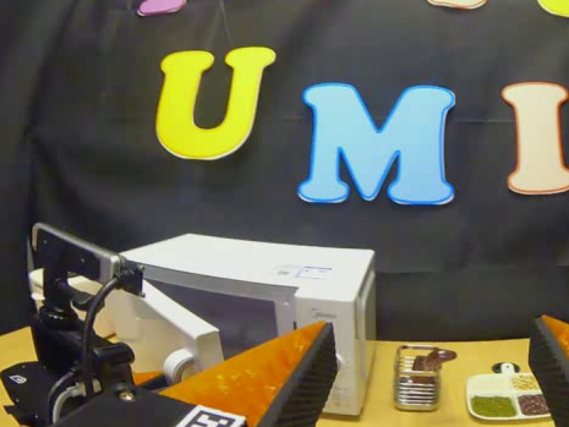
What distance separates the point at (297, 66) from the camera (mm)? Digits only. 870
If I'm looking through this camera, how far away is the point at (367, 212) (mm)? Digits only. 835
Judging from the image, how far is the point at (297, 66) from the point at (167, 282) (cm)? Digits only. 61.4
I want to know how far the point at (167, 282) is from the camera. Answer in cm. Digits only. 57.2
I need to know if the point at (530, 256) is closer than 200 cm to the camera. Yes.
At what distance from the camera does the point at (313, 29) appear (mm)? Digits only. 857
